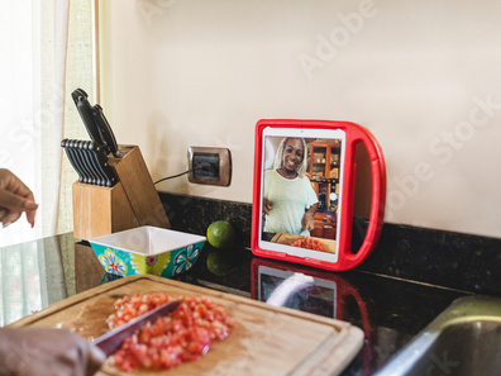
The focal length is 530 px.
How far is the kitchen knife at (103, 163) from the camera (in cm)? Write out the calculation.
Edges: (93, 142), (113, 185)
Physical size parallel to the image plane: about 11.6 cm
Apparent size = sqrt((113 - 93)^2 + (185 - 142)^2) = 47 px
Depth = focal length * physical size / apparent size = 530 * 11.6 / 47 = 130.8 cm
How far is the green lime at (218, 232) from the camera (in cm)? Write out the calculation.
Edges: (206, 234), (235, 234)
Physical size parallel to the image plane: about 7.0 cm
Apparent size = 235 - 206 = 29 px
Depth = focal length * physical size / apparent size = 530 * 7.0 / 29 = 127.9 cm
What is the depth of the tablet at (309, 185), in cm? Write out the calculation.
Edges: (318, 119), (318, 268)
Physical size parallel to the image plane: about 32.3 cm
Apparent size = 268 - 119 = 149 px
Depth = focal length * physical size / apparent size = 530 * 32.3 / 149 = 114.9 cm
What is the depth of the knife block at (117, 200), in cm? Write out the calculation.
Edges: (73, 218), (168, 219)
Physical size parallel to the image plane: about 24.1 cm
Apparent size = sqrt((168 - 73)^2 + (219 - 218)^2) = 95 px
Depth = focal length * physical size / apparent size = 530 * 24.1 / 95 = 134.5 cm
